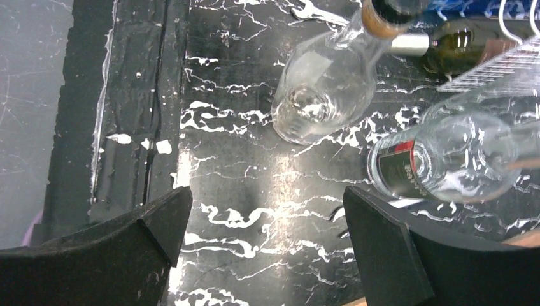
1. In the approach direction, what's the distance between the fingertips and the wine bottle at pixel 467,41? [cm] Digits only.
26.0
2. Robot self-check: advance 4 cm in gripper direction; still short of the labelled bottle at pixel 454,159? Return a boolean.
True
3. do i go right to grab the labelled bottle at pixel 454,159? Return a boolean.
True
